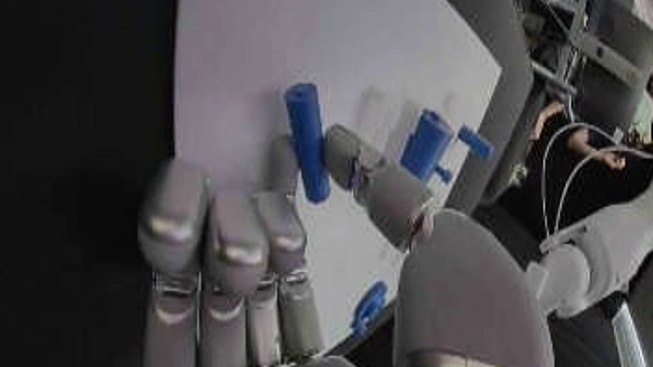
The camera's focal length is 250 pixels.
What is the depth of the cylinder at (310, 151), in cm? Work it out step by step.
Actual size: about 5.5 cm
Edges: (299, 85), (319, 204)
Size in pixels = sqrt((319 - 299)^2 + (204 - 85)^2) = 121 px
Depth = focal length * actual size / size in pixels = 250 * 5.5 / 121 = 11.4 cm
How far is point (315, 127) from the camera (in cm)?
11.0
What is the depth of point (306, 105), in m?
0.100
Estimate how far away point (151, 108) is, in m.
0.079
